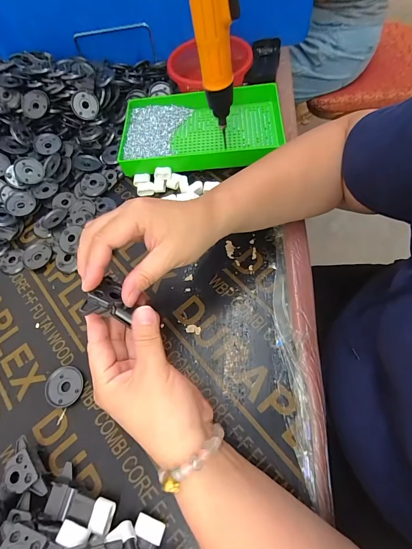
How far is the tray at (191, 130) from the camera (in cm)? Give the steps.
Endpoints: (120, 141), (283, 121)
True span ≈ 26.2 cm
Span in the image = √((283 − 120)² + (141 − 121)²) = 164 px
Focal length ≈ 310 px
Distance from the camera = focal length × true span / span in the image = 310 × 26.2 / 164 = 49.5 cm
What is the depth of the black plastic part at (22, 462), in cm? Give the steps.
Endpoints: (21, 436), (21, 494)
True span ≈ 5.7 cm
Span in the image = 494 − 436 = 58 px
Distance from the camera = focal length × true span / span in the image = 310 × 5.7 / 58 = 30.5 cm
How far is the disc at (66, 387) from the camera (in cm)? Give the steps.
Endpoints: (65, 366), (65, 408)
True span ≈ 4.8 cm
Span in the image = 408 − 366 = 42 px
Distance from the camera = focal length × true span / span in the image = 310 × 4.8 / 42 = 35.4 cm
